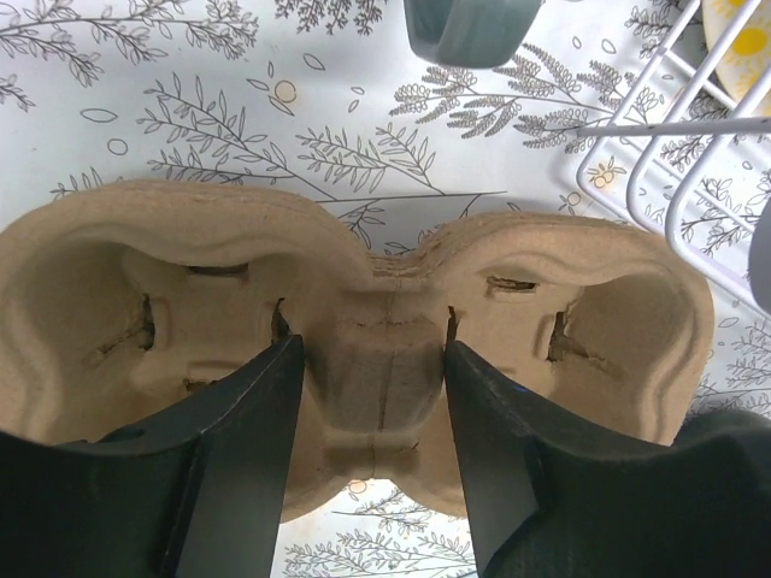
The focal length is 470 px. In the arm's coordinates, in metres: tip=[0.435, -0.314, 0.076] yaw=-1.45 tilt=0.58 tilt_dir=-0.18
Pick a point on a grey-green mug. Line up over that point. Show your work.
Grey-green mug: at (453, 33)
Where the gripper would land: (371, 350)
Gap right in the image: about 0.007 m
Gap up in the image: about 0.082 m
Image right, in the arm's axes = (cos(yaw), sin(yaw)) = (cos(-1.45), sin(-1.45)) = (0.121, -0.993)
Image up, in the arm's axes = (-sin(yaw), cos(yaw)) = (0.993, 0.121)
Move = gap right * image right + gap up * image up = 0.007 * (0.121, -0.993) + 0.082 * (0.993, 0.121) = (0.082, 0.003) m
Target = tip + move = (0.435, -0.314) + (0.082, 0.003) = (0.517, -0.311) m
Distance to move = sqrt(0.082^2 + 0.003^2) = 0.082 m
Lined up before moving (within 0.02 m)? 0.082 >= 0.02, so no
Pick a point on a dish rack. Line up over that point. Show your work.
Dish rack: at (635, 195)
Where the gripper would land: (371, 350)
Gap right in the image: about 0.081 m
Gap up in the image: about 0.047 m
Image right, in the arm's axes = (cos(yaw), sin(yaw)) = (cos(-1.45), sin(-1.45)) = (0.121, -0.993)
Image up, in the arm's axes = (-sin(yaw), cos(yaw)) = (0.993, 0.121)
Move = gap right * image right + gap up * image up = 0.081 * (0.121, -0.993) + 0.047 * (0.993, 0.121) = (0.056, -0.075) m
Target = tip + move = (0.435, -0.314) + (0.056, -0.075) = (0.491, -0.389) m
Distance to move = sqrt(0.056^2 + (-0.075)^2) = 0.094 m
Lined up before moving (within 0.02 m)? 0.094 >= 0.02, so no
